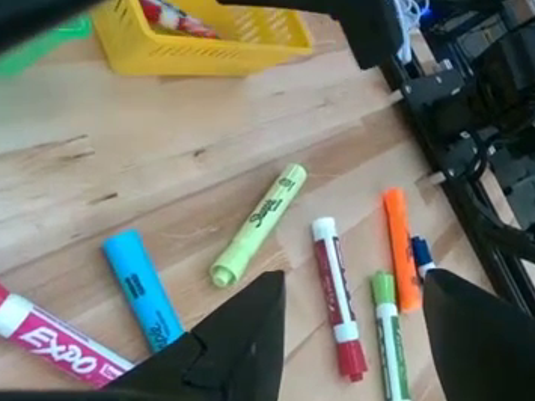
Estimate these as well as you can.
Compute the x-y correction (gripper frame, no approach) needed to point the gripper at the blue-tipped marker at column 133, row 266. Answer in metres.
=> In the gripper's own frame, pointing the fingers straight at the blue-tipped marker at column 133, row 266 calls for a shift of 0.103 metres to the left and 0.056 metres down.
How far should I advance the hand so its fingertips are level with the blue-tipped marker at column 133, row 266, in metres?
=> Something like 0.126 metres.
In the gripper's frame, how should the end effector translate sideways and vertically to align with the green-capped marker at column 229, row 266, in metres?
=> It's 0.062 metres to the left and 0.076 metres down in the gripper's frame.
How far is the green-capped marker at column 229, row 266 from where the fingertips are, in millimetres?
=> 193 millimetres, roughly.
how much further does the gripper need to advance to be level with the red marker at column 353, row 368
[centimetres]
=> Estimated 18.9 centimetres.
